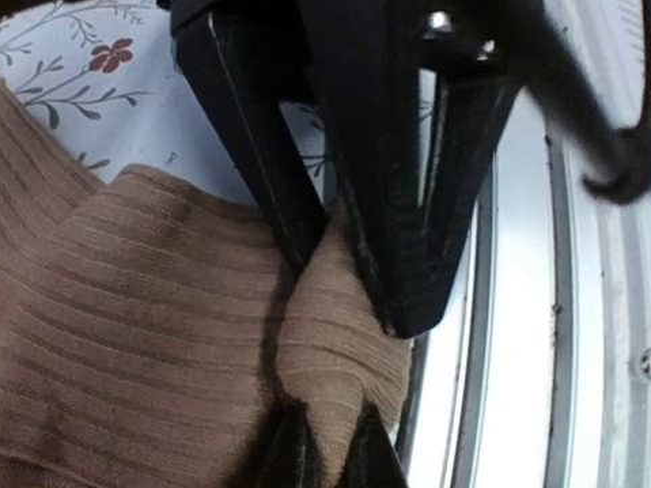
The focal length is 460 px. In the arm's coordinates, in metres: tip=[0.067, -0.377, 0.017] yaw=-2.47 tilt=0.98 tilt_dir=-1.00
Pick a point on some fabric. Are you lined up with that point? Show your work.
Fabric: at (105, 337)
Where the gripper would land, going straight down: (332, 422)
Gap right in the image ≈ -0.056 m
Gap up in the image ≈ 0.018 m
Image right, in the arm's axes = (cos(yaw), sin(yaw)) = (cos(-2.47), sin(-2.47)) = (-0.783, -0.622)
Image up, in the arm's axes = (-sin(yaw), cos(yaw)) = (0.622, -0.783)
Move = gap right * image right + gap up * image up = -0.056 * (-0.783, -0.622) + 0.018 * (0.622, -0.783) = (0.055, 0.021) m
Goal = tip + move = (0.067, -0.377) + (0.055, 0.021) = (0.122, -0.356) m
Length of the move = sqrt(0.055^2 + 0.021^2) = 0.059 m
Lined up (within 0.02 m)? 0.059 >= 0.02, so no
